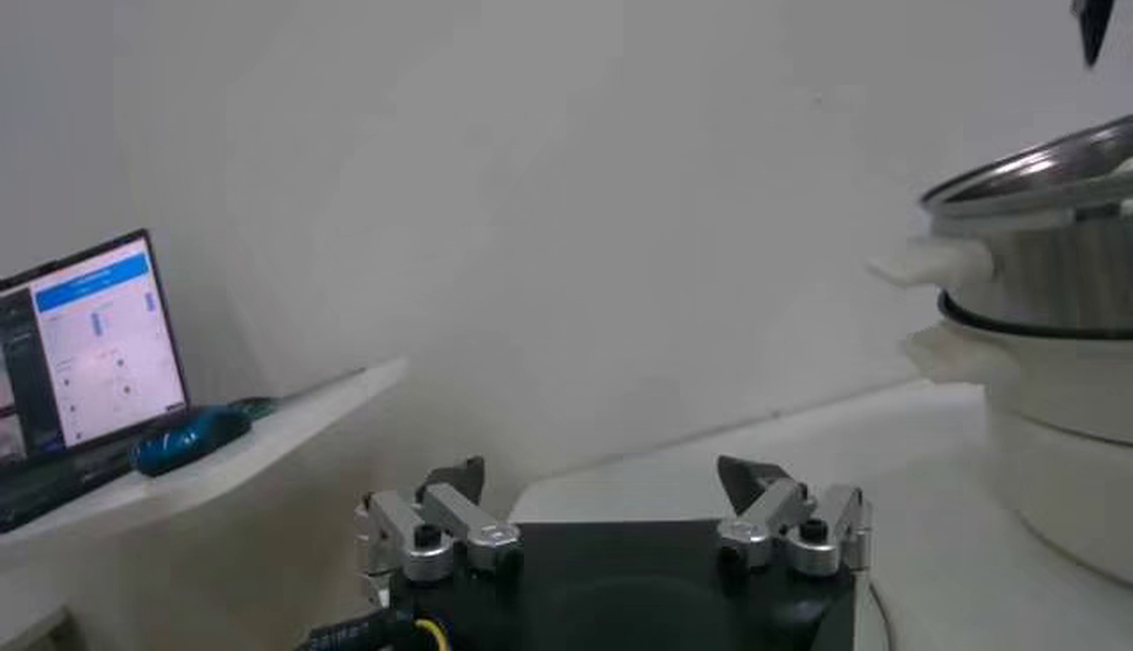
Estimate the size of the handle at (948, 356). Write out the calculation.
Actual span ≈ 6.7 cm
Edge pixels: (906, 340), (1015, 383)
Span in the image = √((1015 - 906)² + (383 - 340)²) = 117 px
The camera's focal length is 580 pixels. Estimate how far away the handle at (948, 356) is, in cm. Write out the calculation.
Depth = focal length · actual span / span in the image = 580 · 6.7 / 117 = 33.2 cm
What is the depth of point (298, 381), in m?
0.785
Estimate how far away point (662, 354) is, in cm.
69.3
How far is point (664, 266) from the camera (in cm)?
67.4
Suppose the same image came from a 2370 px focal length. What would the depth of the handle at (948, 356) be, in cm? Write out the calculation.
Depth = focal length · actual span / span in the image = 2370 · 6.7 / 117 = 135.7 cm
